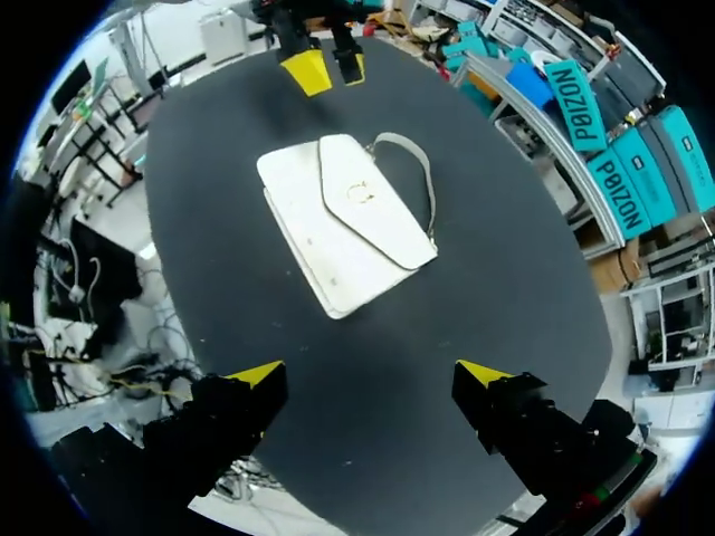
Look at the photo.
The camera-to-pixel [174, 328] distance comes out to 71.4 cm.
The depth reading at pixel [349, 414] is 23.7 cm.
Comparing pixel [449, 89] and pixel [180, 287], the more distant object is pixel [449, 89].
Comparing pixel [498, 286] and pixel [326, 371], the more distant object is pixel [498, 286].
